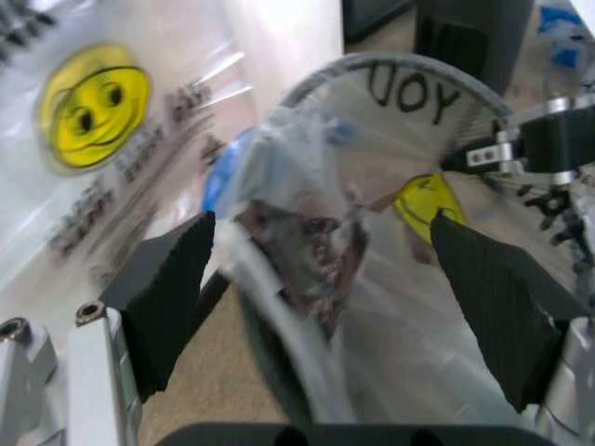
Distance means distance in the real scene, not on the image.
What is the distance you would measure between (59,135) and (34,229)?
0.238ft

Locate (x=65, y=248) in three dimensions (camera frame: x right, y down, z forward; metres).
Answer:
(-0.244, 0.018, 0.316)

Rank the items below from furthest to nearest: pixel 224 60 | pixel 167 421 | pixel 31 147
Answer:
pixel 167 421 > pixel 224 60 > pixel 31 147

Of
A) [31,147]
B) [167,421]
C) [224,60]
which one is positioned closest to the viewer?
[31,147]

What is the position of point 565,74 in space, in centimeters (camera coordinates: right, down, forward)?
(62.5, -26.1, 69.1)

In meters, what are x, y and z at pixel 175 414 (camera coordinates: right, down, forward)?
(-0.208, 0.246, 0.518)

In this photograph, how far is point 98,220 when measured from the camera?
13.26 inches

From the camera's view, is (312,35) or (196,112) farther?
(312,35)

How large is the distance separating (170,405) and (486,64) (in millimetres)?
806

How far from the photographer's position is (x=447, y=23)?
626 mm

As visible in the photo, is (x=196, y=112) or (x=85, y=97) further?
(x=196, y=112)

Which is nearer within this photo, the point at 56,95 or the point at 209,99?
the point at 56,95

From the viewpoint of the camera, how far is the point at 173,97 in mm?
359

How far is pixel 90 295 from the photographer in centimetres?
35.1

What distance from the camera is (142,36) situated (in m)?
0.306

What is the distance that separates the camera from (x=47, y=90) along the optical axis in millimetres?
277

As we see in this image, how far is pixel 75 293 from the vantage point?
1.102 feet

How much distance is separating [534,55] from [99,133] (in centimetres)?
94.1

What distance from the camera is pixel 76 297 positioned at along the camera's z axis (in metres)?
0.338

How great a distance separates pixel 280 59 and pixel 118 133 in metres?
0.306

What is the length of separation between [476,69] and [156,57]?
64.2 cm

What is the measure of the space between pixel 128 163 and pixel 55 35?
0.110m

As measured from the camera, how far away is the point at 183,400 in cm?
53.0
